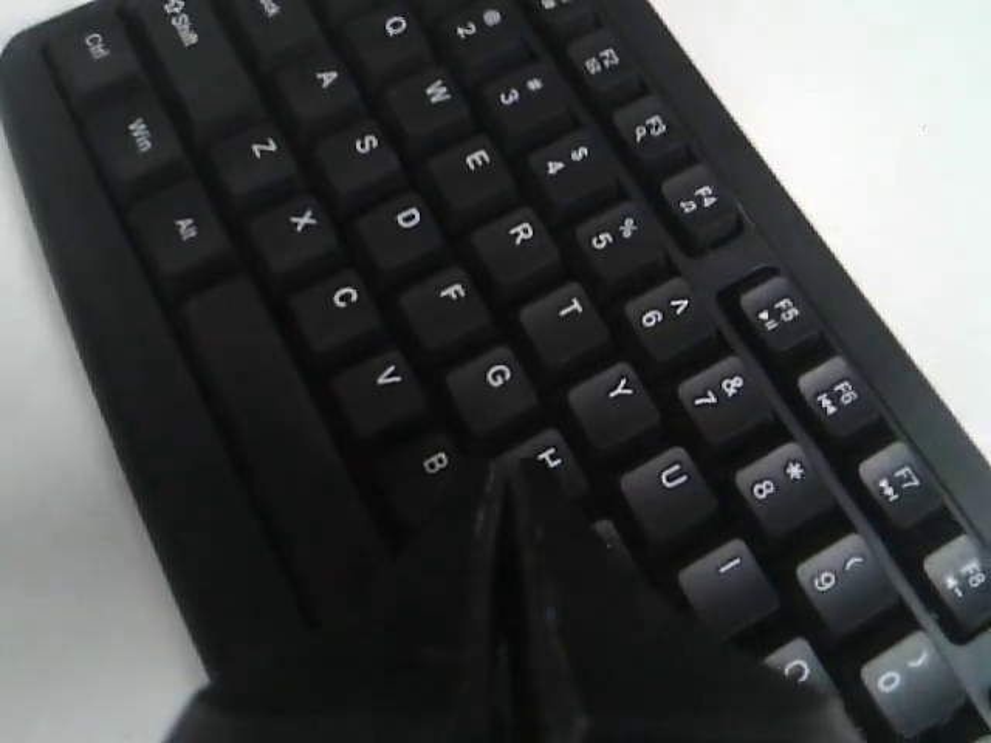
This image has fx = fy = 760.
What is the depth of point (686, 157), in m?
0.161
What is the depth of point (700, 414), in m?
0.143
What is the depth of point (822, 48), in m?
0.196
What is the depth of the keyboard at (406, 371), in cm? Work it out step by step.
Actual span ≈ 16.2 cm
Edges: (89, 371), (917, 371)
Apparent span = 917 - 89 = 828 px
Depth = focal length · actual span / apparent span = 760 · 16.2 / 828 = 14.9 cm
